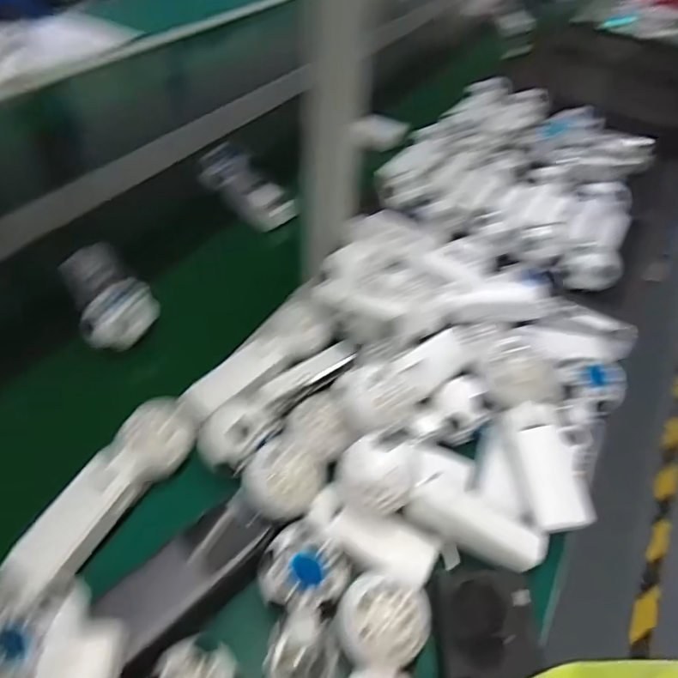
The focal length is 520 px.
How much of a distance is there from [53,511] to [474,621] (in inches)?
13.24

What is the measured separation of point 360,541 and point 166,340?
0.423 m

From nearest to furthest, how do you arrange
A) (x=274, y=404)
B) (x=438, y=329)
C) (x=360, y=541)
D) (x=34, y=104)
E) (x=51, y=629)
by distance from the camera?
(x=51, y=629) → (x=360, y=541) → (x=274, y=404) → (x=438, y=329) → (x=34, y=104)

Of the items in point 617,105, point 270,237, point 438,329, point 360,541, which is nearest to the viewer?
point 360,541

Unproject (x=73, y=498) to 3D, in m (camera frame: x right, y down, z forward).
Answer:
(-0.216, 0.129, 0.423)

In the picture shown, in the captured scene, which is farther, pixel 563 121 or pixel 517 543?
pixel 563 121

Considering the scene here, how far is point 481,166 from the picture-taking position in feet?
2.614

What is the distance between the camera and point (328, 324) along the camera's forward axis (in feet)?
1.828

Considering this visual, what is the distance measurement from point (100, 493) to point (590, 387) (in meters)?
0.467

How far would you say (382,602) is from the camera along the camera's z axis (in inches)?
14.55

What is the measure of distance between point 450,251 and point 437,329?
0.488ft

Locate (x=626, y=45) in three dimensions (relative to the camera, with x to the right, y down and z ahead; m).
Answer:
(0.713, -0.728, 1.288)

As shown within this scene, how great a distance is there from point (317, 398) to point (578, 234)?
0.498 metres

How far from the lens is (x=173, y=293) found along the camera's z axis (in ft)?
2.393

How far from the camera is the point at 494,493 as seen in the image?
0.459 meters

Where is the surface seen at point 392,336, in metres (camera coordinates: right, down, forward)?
(0.055, -0.002, 0.533)

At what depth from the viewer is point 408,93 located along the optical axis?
1.554 m

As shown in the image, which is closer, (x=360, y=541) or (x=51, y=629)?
(x=51, y=629)

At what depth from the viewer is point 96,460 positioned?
1.465 ft

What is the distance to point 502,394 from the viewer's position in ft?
1.581

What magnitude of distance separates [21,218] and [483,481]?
0.741 m

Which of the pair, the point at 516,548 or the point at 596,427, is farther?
the point at 596,427

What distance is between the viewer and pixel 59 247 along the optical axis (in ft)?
2.566
